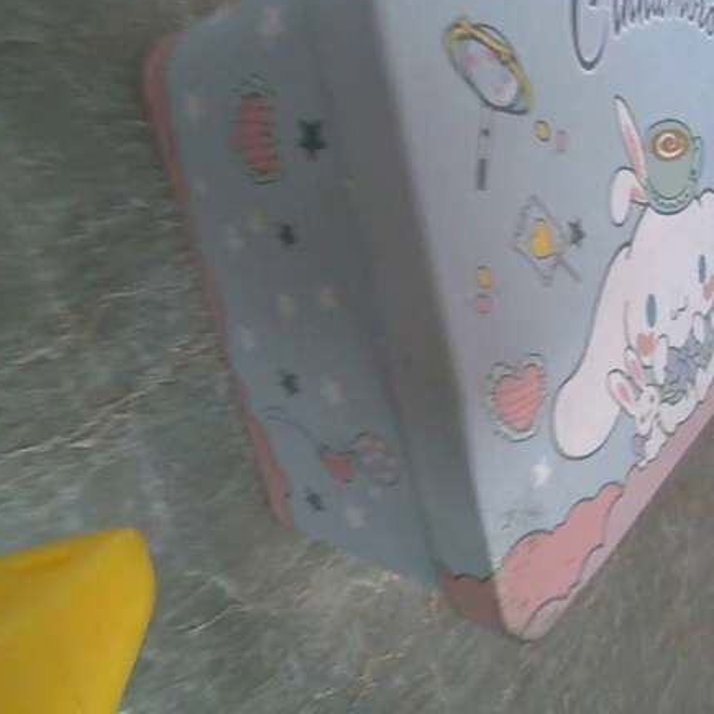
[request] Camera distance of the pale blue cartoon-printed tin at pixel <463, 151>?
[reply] Estimated at 9.9 cm.
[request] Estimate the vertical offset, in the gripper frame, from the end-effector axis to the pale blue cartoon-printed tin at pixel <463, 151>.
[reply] Nudge it 5.2 cm up.
